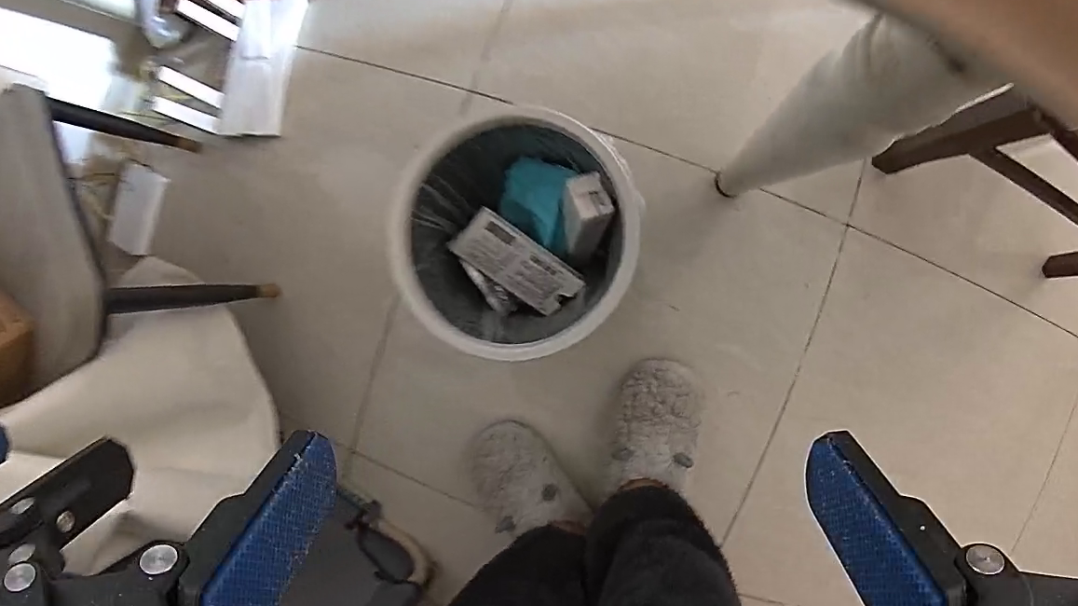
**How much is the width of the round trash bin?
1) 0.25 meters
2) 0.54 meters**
1

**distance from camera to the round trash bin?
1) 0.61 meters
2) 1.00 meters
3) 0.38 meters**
1

